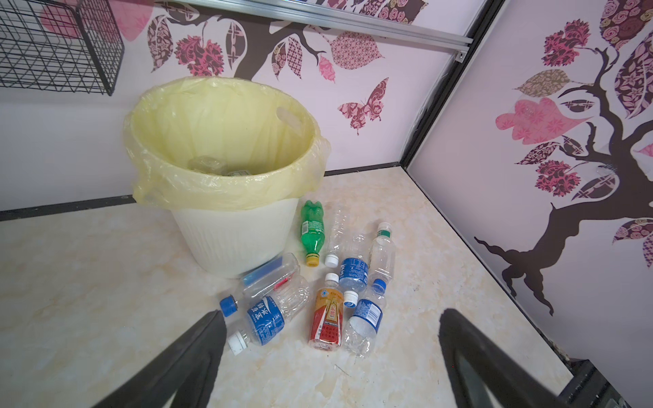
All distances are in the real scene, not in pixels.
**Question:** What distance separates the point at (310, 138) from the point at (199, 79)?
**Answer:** Approximately 0.223 meters

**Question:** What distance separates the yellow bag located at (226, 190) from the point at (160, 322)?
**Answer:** Approximately 0.314 meters

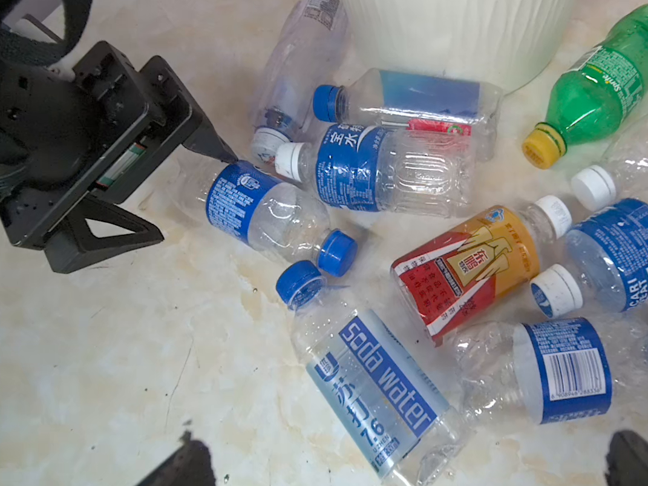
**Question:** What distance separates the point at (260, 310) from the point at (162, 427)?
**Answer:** Approximately 0.101 meters

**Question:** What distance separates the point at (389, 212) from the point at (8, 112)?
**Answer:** Approximately 0.238 meters

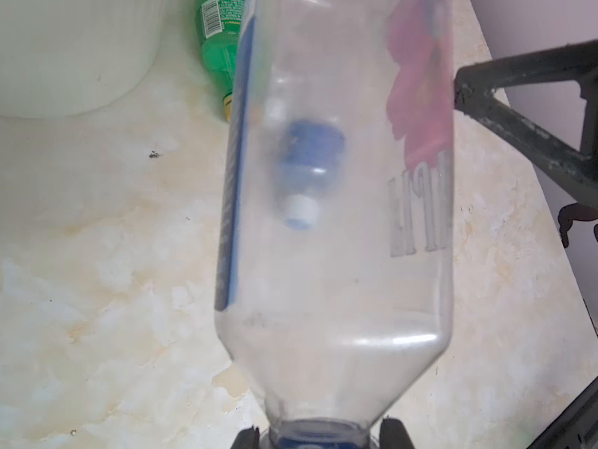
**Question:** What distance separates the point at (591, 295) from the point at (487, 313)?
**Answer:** Approximately 0.309 meters

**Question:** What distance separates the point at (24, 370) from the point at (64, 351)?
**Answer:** Approximately 0.024 meters

